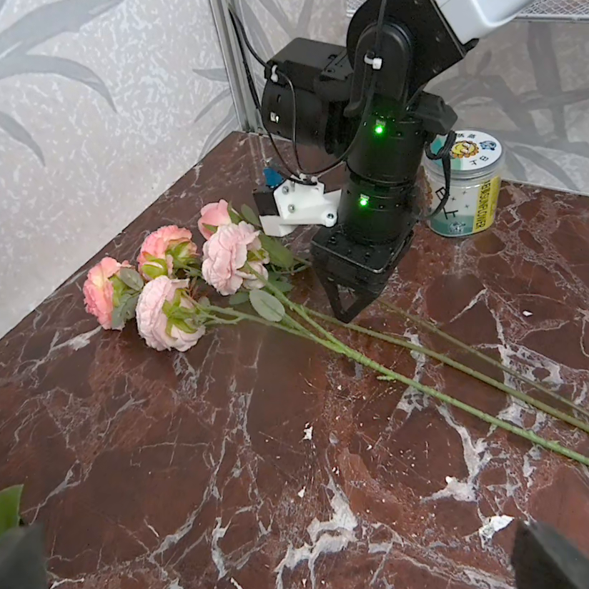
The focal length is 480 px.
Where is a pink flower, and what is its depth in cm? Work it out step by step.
Location: (169, 314)
Opposite edges: (154, 278), (178, 350)
Size in pixels = √((178 − 154)² + (350 − 278)²) = 76 px
True size ≈ 7.5 cm
Distance from the camera = focal length × true size ÷ size in pixels = 480 × 7.5 ÷ 76 = 47.4 cm
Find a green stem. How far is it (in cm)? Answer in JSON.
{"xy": [426, 324], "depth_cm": 47.4}
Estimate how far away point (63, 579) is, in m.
0.382
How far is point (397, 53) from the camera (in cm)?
28.8
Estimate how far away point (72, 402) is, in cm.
50.0
